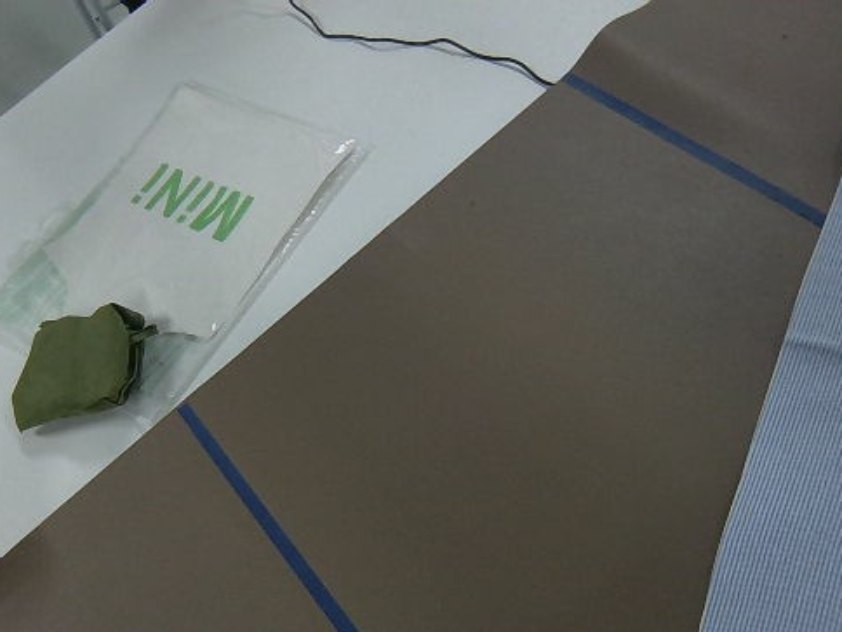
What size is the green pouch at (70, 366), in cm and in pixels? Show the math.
True size ≈ 12.3 cm
Endpoints: (18, 381), (145, 346)
Size in the image = √((145 − 18)² + (381 − 346)²) = 132 px
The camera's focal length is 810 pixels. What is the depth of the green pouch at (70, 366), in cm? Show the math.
Depth = focal length × true size / size in the image = 810 × 12.3 / 132 = 75.5 cm
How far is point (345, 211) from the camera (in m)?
0.80
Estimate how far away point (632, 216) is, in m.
0.57
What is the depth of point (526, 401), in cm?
52.8
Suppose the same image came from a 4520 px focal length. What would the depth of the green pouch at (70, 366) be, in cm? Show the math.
Depth = focal length × true size / size in the image = 4520 × 12.3 / 132 = 421.2 cm
